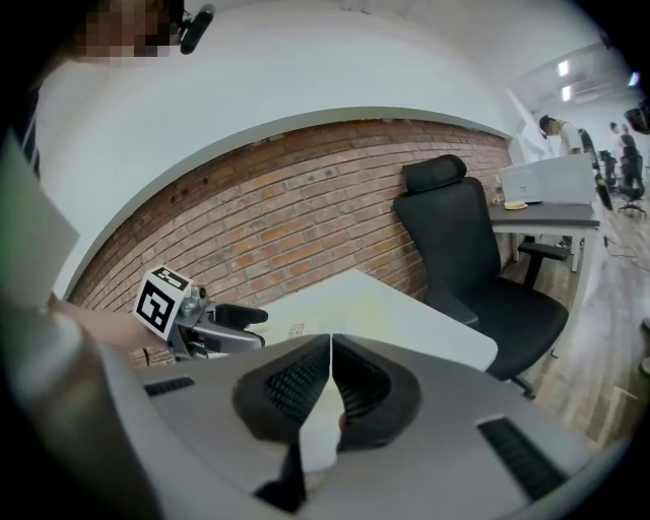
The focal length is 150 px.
Operator: Tell me the distance from the viewpoint to the point at (404, 285). Round it.
Robot: 79cm.
Operator: I'd like to know the distance between the point at (286, 154) and the point at (420, 158). Round it.
Robot: 74cm.
Operator: For this image, determine the depth of the point at (286, 154). Round it.
Robot: 58cm.
Operator: Is the point at (420, 158) farther from the camera than the point at (218, 257), or is it the other way around?
Robot: The point at (420, 158).
